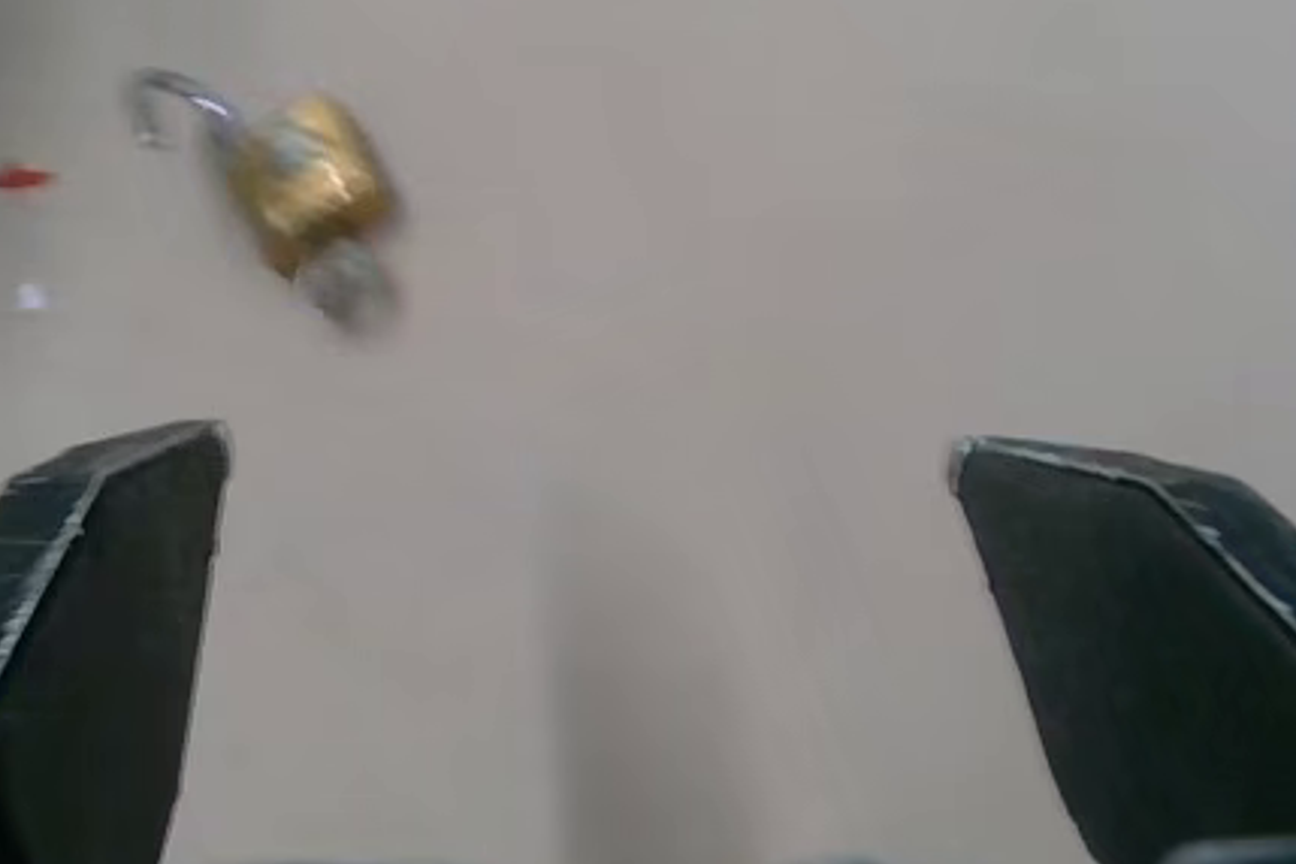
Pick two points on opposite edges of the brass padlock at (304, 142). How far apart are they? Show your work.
Actual size ≈ 2.5 cm
Endpoints: (240, 210), (340, 105)
Apparent size = √((340 - 240)² + (210 - 105)²) = 145 px
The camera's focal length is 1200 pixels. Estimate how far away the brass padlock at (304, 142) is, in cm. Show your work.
Depth = focal length · actual size / apparent size = 1200 · 2.5 / 145 = 20.7 cm
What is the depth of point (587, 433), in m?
0.17
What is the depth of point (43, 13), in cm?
24.9
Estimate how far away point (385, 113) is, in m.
0.21
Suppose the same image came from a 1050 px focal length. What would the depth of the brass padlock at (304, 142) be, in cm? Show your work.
Depth = focal length · actual size / apparent size = 1050 · 2.5 / 145 = 18.1 cm
